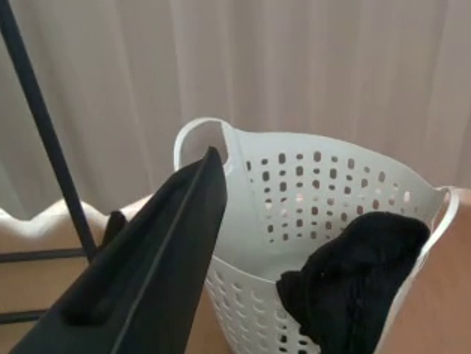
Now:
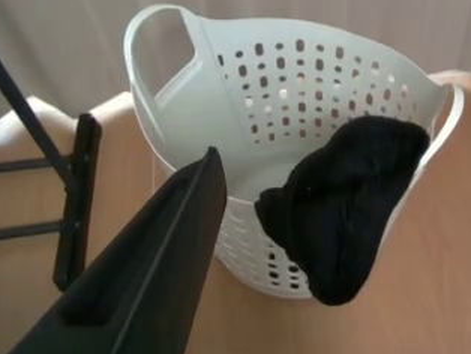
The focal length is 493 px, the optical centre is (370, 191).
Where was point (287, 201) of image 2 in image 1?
[306, 280]
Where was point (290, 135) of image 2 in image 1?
[302, 236]
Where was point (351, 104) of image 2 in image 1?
[359, 209]
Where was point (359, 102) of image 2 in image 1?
[366, 207]
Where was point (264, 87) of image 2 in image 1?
[283, 191]
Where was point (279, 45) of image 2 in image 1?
[299, 156]
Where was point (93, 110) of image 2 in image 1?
[125, 208]
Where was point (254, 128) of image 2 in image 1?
[270, 228]
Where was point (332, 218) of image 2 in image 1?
[344, 296]
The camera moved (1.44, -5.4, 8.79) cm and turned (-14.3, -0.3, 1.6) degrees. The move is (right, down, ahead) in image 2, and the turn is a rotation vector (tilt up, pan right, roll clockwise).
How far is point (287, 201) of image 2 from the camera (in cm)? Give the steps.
Match in image 1: (306, 280)
Lens distortion: small
Corrected for the turn = (306, 280) rotated by (14.3, 0.3, -1.6) degrees = (310, 158)
Parallax in y = 158 - 201 = -43 px
Pixels from centre = 158 - 191 = -33 px
Depth = (focal length * move down - pixels from centre * move ahead) / parallax = (493 * (-5.4) - (-33) * 8.79) / (-43) = (-2662.2 - (-290.07)) / (-43) = -2372.13 / (-43) = 55.2 cm
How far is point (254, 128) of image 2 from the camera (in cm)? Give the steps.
Match in image 1: (270, 228)
Lens distortion: small
Corrected for the turn = (270, 228) rotated by (14.3, 0.3, -1.6) degrees = (271, 107)
Parallax in y = 107 - 128 = -21 px
Pixels from centre = 107 - 191 = -84 px
Depth = (focal length * move down - pixels from centre * move ahead) / parallax = (493 * (-5.4) - (-84) * 8.79) / (-21) = (-2662.2 - (-738.36)) / (-21) = -1923.84 / (-21) = 91.6 cm
